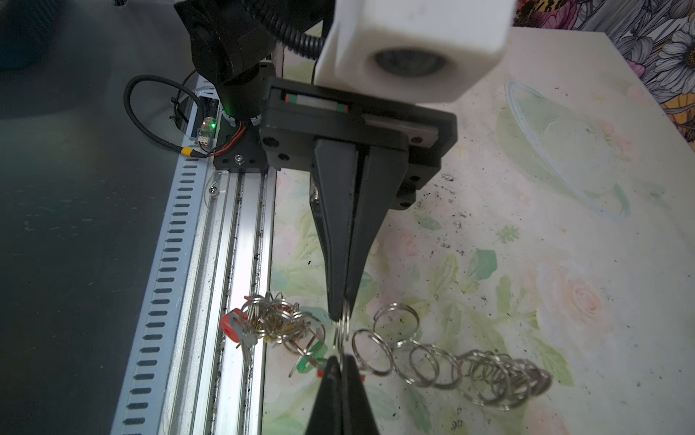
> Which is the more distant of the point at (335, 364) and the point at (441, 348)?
The point at (441, 348)
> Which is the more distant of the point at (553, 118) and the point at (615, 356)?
The point at (553, 118)
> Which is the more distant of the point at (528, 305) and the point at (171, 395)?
The point at (528, 305)
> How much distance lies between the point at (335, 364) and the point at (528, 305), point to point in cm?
Roughly 31.1 cm
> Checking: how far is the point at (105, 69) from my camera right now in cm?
Roughly 38.0 cm
